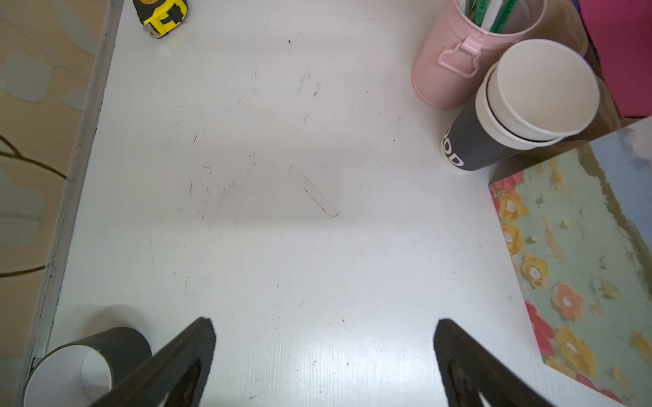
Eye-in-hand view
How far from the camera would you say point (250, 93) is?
33.7 cm
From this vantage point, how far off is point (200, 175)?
31.3 cm
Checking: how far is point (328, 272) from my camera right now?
28.8 cm
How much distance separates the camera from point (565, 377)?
26.5 cm
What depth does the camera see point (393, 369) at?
26.7 cm
